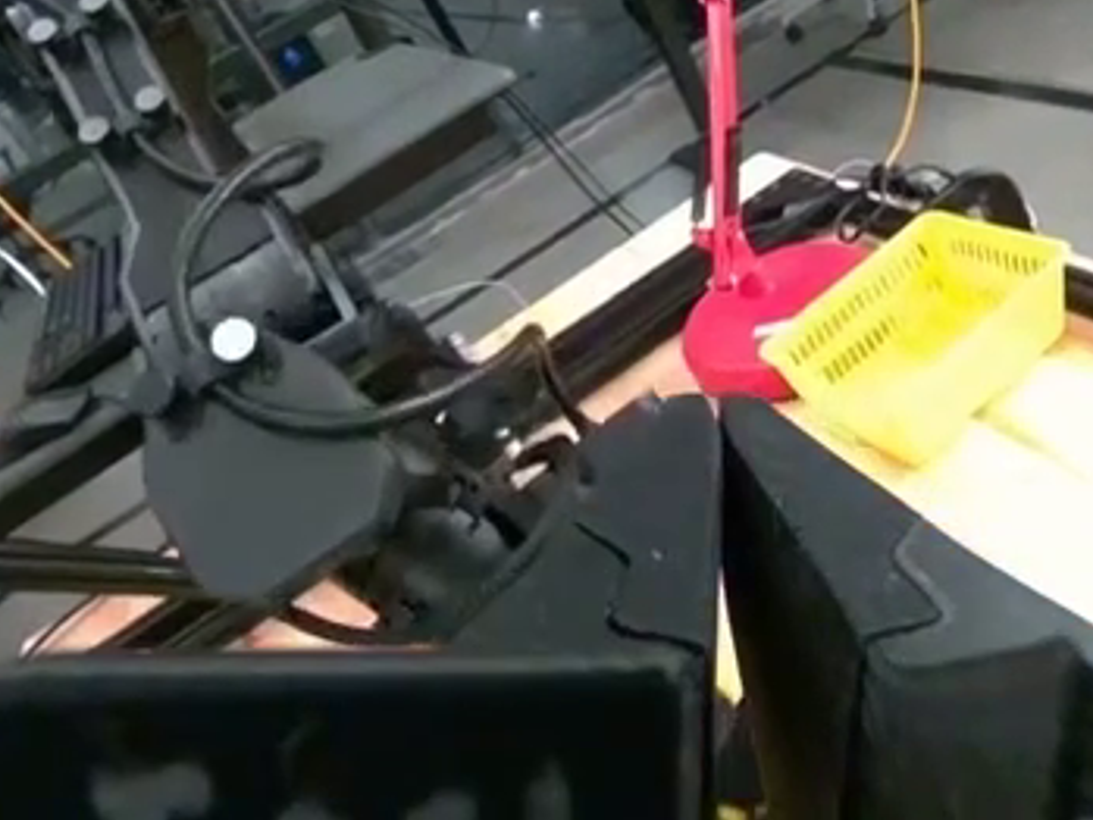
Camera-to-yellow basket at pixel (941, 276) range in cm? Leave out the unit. 65.9
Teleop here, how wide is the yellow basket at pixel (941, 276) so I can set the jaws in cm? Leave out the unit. 16.3
